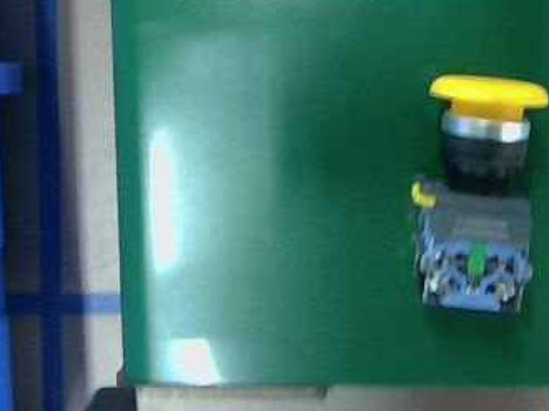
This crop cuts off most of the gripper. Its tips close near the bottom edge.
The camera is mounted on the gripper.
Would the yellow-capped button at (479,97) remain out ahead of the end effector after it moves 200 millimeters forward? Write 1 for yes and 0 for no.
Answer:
0
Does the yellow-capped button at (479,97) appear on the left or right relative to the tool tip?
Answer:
right
